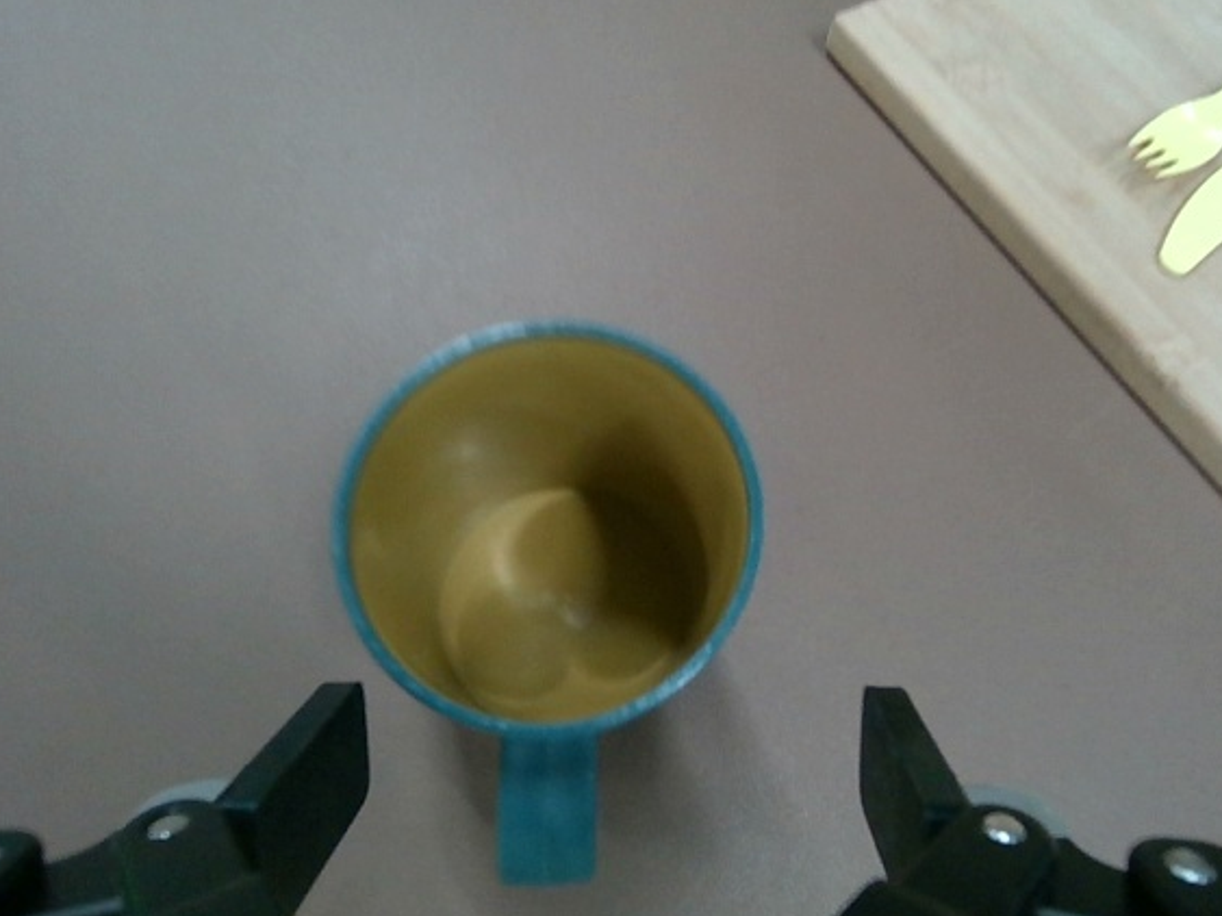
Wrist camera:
Q: If a sonar at the camera pinged, whose echo would come back last, the handle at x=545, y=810 or the cup?
A: the cup
Q: In a top-to-bottom list of what's in the photo, would the cup be placed after the handle?
A: no
Q: If both were the same real size, which would look smaller in the photo: the handle or the cup?
A: the cup
